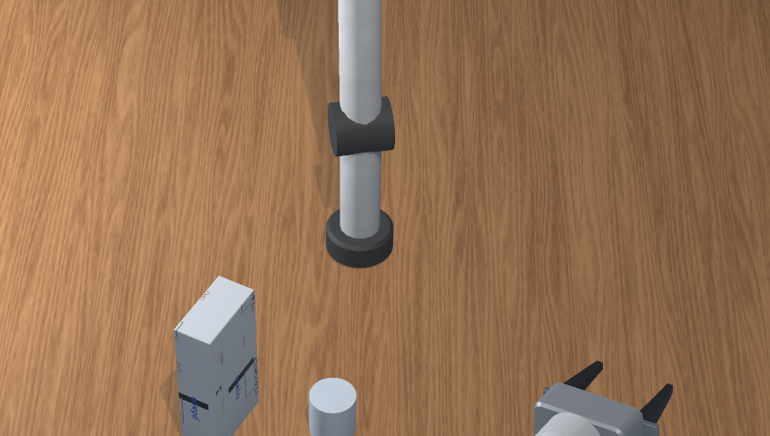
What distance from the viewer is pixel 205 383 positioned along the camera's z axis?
207.3 cm

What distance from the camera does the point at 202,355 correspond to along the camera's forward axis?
2046 millimetres

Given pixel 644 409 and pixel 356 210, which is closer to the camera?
pixel 644 409

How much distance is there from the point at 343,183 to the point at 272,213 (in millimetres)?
153

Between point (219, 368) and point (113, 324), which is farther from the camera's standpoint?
point (113, 324)

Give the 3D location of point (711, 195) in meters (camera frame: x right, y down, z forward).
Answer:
(0.388, -0.026, 2.450)

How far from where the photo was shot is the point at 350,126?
7.277ft

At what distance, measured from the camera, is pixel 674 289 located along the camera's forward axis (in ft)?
7.662

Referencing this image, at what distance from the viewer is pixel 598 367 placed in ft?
6.754

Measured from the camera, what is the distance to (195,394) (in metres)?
2.094

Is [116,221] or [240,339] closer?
[240,339]

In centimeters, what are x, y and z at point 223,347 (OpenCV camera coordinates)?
(-16.1, 13.0, 206.2)

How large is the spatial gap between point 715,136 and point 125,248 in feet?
2.407

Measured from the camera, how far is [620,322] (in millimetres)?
2297

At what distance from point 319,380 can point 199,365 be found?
0.671 ft

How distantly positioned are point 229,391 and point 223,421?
1.37 inches

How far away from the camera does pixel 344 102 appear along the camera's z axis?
7.257ft

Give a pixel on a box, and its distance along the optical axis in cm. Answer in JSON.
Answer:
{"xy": [217, 361], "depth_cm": 205.9}
